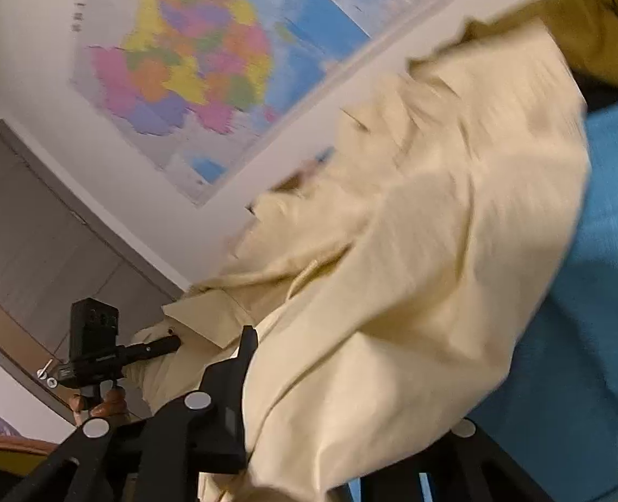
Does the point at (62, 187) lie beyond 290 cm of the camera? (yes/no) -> no
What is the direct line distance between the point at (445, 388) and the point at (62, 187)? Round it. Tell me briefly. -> Best guess: 179 cm.
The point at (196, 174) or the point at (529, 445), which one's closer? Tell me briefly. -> The point at (529, 445) is nearer the lens.
